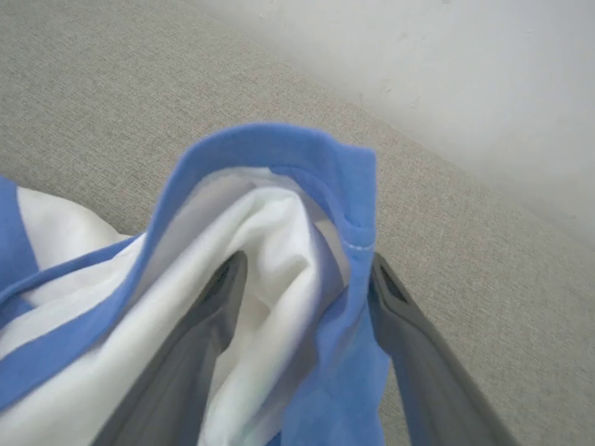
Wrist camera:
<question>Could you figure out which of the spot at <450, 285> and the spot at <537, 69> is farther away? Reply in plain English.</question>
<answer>The spot at <537, 69> is more distant.</answer>
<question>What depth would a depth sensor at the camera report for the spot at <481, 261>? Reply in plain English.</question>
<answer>About 22.2 cm.</answer>
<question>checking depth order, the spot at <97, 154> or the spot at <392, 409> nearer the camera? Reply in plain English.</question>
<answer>The spot at <392, 409> sits closer.</answer>
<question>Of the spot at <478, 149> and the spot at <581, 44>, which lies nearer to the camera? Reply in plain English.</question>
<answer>The nearer one is the spot at <581, 44>.</answer>
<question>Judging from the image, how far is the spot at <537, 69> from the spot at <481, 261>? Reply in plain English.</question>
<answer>About 17.9 cm apart.</answer>
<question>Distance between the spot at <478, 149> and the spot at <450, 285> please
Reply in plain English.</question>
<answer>21.6 cm or so.</answer>
